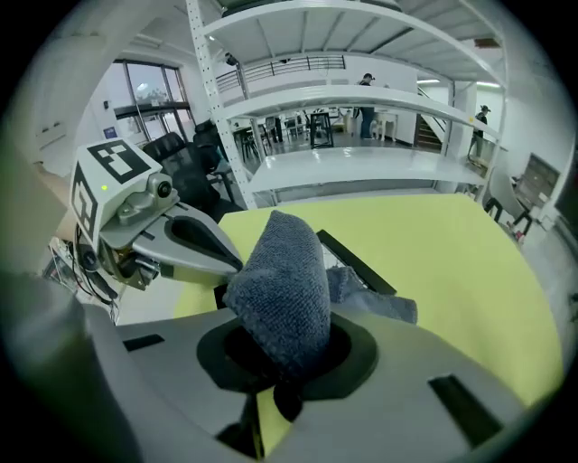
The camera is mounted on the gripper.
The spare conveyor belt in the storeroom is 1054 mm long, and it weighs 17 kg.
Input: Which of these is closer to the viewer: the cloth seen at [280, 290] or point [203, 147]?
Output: the cloth seen at [280, 290]
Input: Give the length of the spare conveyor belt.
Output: The spare conveyor belt is 1054 mm long.
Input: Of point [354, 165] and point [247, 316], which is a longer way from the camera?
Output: point [354, 165]
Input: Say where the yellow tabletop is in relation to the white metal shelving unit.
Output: The yellow tabletop is in front of the white metal shelving unit.
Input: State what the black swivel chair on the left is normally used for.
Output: It is normally used for sitting on, for example at a desk.
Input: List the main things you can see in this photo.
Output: Robot grippers, grey cloth, yellow table, white shelves, black chair, stool, windows, people, stairs, monitor
